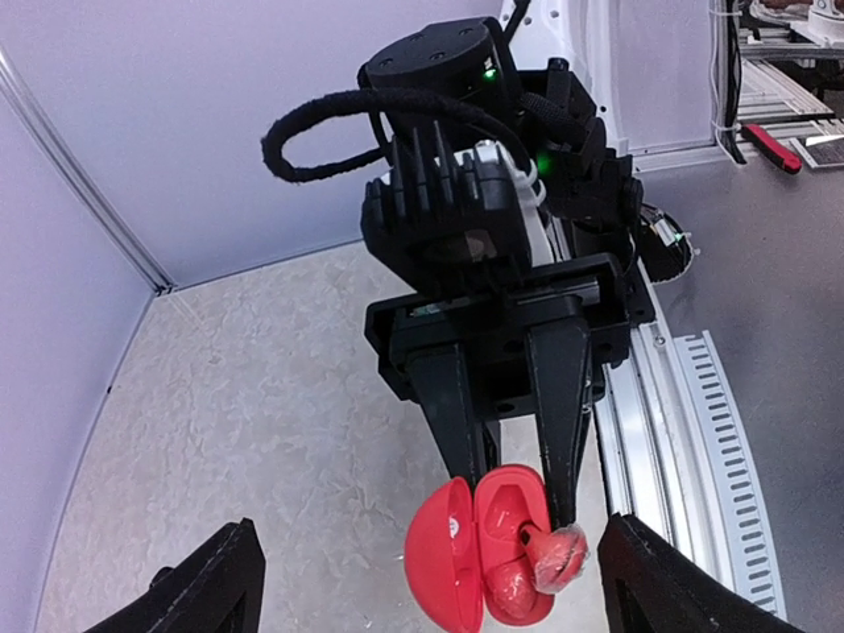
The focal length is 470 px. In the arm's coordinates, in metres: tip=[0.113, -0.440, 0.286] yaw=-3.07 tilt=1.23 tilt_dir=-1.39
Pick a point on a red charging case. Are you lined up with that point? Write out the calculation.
Red charging case: pixel (462, 540)
Going straight down, the gripper lands at: (446, 561)
Offset right in the picture ≈ 0.003 m
Offset up in the picture ≈ 0.006 m
Picture right, in the arm's axes = (cos(yaw), sin(yaw)) = (cos(-3.07), sin(-3.07)) = (-0.997, -0.072)
Picture up, in the arm's axes = (-sin(yaw), cos(yaw)) = (0.072, -0.997)
Move = offset right × picture right + offset up × picture up = 0.003 × (-0.997, -0.072) + 0.006 × (0.072, -0.997) = (-0.003, -0.006) m
New position = tip + move = (0.113, -0.440) + (-0.003, -0.006) = (0.110, -0.446) m
Distance to move = √((-0.003)² + (-0.006)²) = 0.007 m
Lined up (within 0.02 m)? 0.007 < 0.02, so yes
